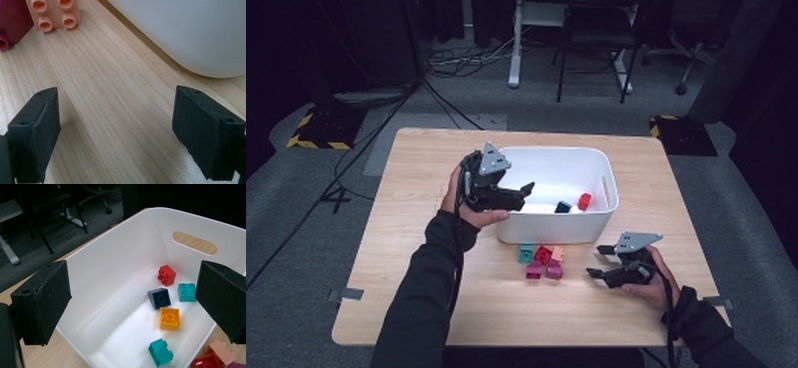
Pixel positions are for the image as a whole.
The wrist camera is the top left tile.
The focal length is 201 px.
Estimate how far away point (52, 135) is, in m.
0.078
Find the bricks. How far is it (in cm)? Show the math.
Pixel: (48, 3)
Edge pixels: (28, 4), (77, 0)
Apparent span = sqrt((77 - 28)**2 + (4 - 0)**2) = 49 px
Physical span ~ 3.0 cm
Depth = focal length * physical span / apparent span = 201 * 3.0 / 49 = 12.3 cm
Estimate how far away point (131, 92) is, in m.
0.118
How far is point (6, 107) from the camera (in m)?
0.113
